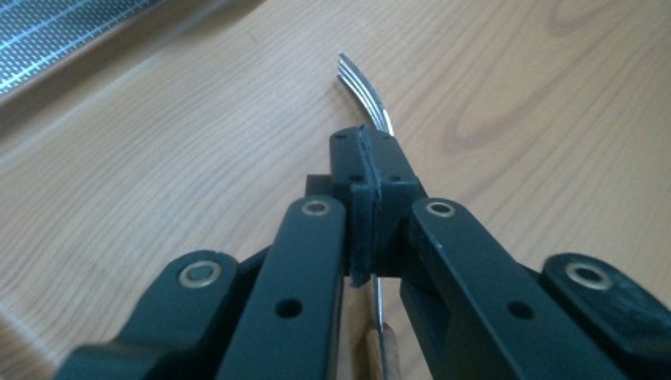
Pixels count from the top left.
**distance camera the surface at column 86, row 49
Report lengths in millimetres. No need to be exact. Don't use digits.**
one hundred twenty-five millimetres

**distance camera the handle at column 382, row 352
Report lengths in millimetres. No need to be exact. Don't use digits.**
one hundred twenty-eight millimetres

**distance camera the surface at column 447, row 193
Report lengths in millimetres. No need to be exact. Don't use digits.**
one hundred fifty millimetres

**distance camera the tines at column 364, row 89
Report lengths in millimetres. No need to be exact. Don't use digits.**
one hundred forty-eight millimetres

